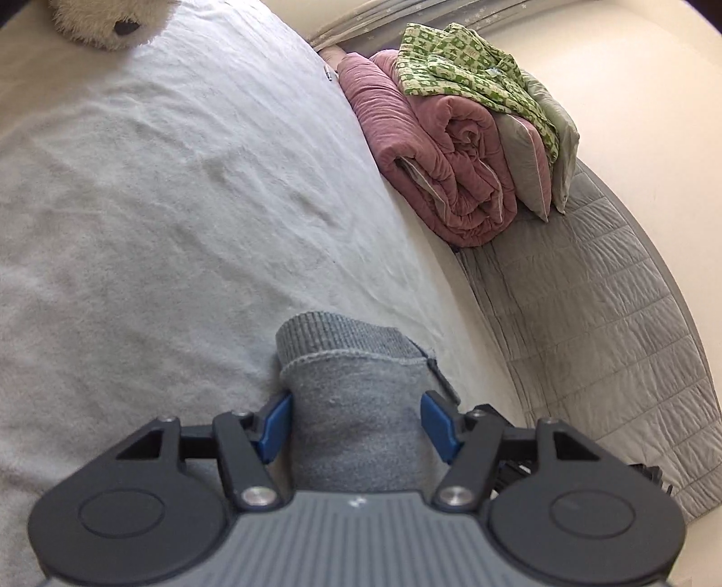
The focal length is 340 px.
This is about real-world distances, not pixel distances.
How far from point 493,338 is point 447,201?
36.5 cm

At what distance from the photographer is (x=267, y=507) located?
0.06 metres

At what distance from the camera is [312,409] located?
12.6 centimetres

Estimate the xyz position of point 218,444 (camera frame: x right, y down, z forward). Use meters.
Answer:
(-0.037, 0.034, 0.081)

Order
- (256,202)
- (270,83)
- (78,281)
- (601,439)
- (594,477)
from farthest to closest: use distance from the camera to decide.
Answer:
(601,439), (270,83), (256,202), (78,281), (594,477)

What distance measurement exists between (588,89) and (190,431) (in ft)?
6.36

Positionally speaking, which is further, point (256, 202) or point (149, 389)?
point (256, 202)

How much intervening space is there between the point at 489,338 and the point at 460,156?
1.455ft

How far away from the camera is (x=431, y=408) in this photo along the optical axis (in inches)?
4.75

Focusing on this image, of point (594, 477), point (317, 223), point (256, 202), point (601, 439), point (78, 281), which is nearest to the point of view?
point (594, 477)

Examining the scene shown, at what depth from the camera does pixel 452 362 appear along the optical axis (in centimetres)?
43.1

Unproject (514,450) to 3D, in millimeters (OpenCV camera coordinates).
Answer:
(46, 38, 84)

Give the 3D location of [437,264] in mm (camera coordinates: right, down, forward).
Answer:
(159, -105, 644)

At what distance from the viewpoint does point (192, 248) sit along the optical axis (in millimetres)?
142

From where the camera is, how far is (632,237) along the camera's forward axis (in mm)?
796

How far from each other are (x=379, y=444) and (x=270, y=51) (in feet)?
2.06

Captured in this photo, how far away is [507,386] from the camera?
0.71 meters

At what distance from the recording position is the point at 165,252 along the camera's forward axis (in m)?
0.13

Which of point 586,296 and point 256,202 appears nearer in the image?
point 256,202

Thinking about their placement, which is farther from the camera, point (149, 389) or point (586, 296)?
point (586, 296)

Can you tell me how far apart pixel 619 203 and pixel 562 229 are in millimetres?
283

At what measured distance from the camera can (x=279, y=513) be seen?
56mm

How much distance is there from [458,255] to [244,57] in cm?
79.6
